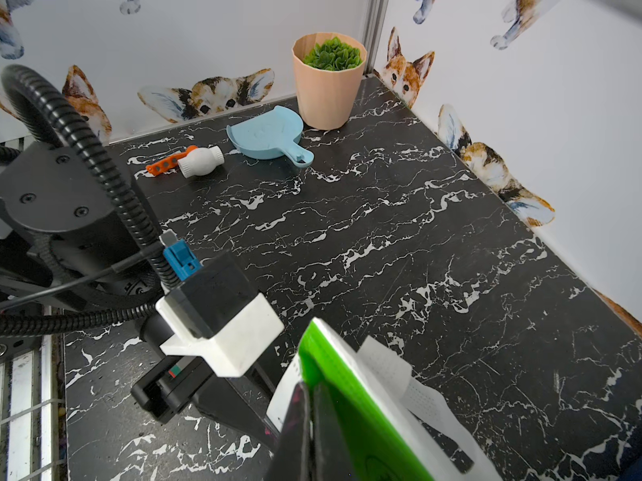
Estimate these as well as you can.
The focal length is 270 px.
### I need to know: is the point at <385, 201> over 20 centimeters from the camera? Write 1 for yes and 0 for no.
1

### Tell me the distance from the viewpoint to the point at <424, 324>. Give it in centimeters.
approximately 36.7 centimeters

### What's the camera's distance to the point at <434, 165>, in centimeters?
approximately 52.8 centimeters

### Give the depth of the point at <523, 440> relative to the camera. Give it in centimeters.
approximately 30.8 centimeters

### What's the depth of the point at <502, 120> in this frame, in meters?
approximately 0.480 meters

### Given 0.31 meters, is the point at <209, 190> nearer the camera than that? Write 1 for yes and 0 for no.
0

